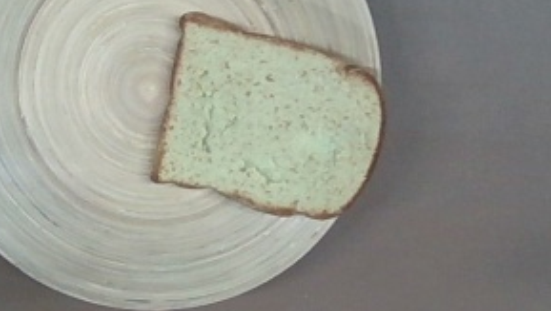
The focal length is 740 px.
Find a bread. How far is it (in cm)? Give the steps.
Location: (271, 124)
Edge pixels: (169, 94), (377, 152)
Span in the image = sqrt((377 - 169)^2 + (152 - 94)^2) = 216 px
Actual span: about 14.1 cm
Distance from the camera = focal length * actual span / span in the image = 740 * 14.1 / 216 = 48.3 cm
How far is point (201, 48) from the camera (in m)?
0.48
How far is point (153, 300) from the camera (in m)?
0.52
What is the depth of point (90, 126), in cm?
51.5
